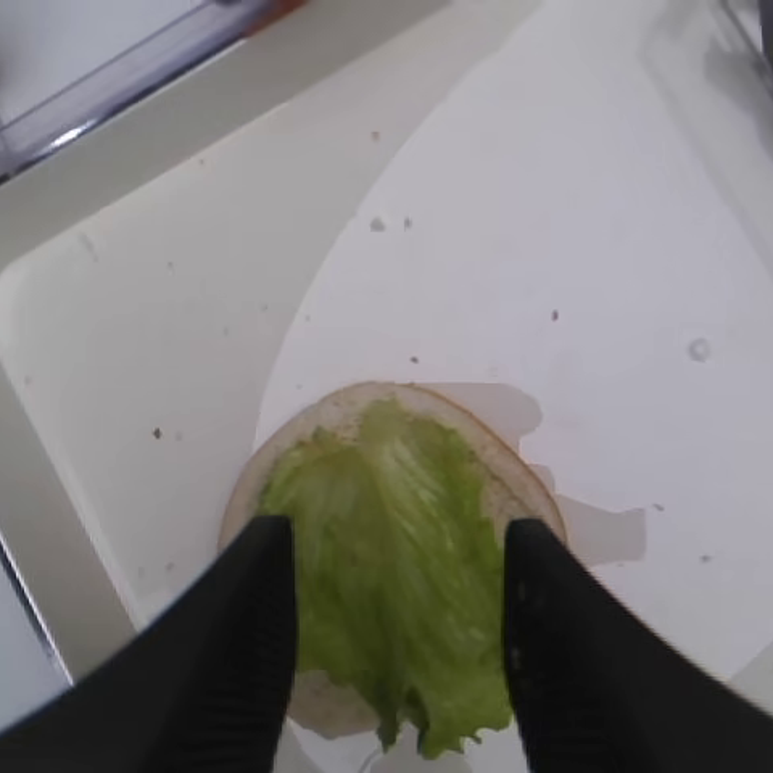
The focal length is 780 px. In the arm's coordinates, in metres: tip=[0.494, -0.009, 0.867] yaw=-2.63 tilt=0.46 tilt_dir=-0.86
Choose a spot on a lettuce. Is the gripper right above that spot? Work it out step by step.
Lettuce: at (393, 599)
Where the gripper would land: (423, 487)
Offset right in the image ≈ -0.007 m
Offset up in the image ≈ -0.025 m
Image right, in the arm's axes = (cos(yaw), sin(yaw)) = (cos(-2.63), sin(-2.63)) = (-0.872, -0.490)
Image up, in the arm's axes = (-sin(yaw), cos(yaw)) = (0.490, -0.872)
Move = offset right × image right + offset up × image up = -0.007 × (-0.872, -0.490) + (-0.025) × (0.490, -0.872) = (-0.006, 0.025) m
Target = tip + move = (0.494, -0.009) + (-0.006, 0.025) = (0.488, 0.016) m
Length of the move = √((-0.006)² + 0.025²) = 0.026 m
Lined up (within 0.02 m)? 0.026 ≥ 0.02, so no
